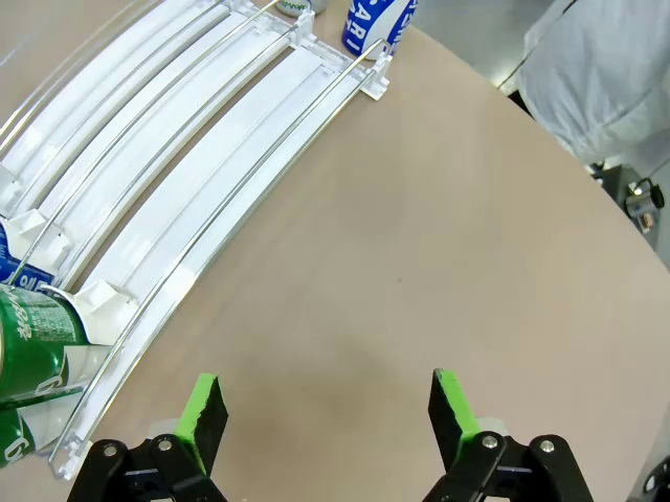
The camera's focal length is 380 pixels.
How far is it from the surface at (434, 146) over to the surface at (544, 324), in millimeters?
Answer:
~175 mm
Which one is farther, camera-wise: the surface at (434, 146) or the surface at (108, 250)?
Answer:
The surface at (434, 146)
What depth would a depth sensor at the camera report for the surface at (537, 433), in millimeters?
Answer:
~264 mm
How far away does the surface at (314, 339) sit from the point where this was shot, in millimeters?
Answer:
~251 mm
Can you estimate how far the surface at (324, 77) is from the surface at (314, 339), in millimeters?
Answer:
~204 mm
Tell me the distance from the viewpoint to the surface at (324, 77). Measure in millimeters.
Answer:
~286 mm
